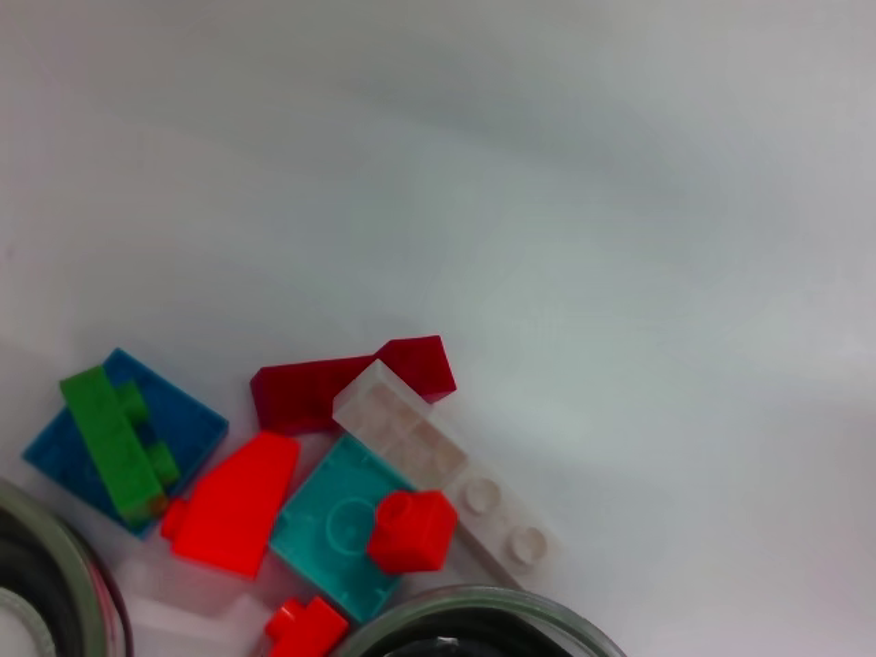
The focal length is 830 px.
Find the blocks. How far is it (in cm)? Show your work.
Location: (341, 479)
Opposite edges: (312, 582), (400, 475)
Size in the image = sqrt((400 - 312)^2 + (582 - 475)^2) = 139 px
True size ≈ 3.1 cm
Distance = focal length * true size / size in the image = 830 * 3.1 / 139 = 18.5 cm
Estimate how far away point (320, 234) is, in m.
0.226
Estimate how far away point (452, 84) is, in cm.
25.3
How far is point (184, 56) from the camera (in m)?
0.236
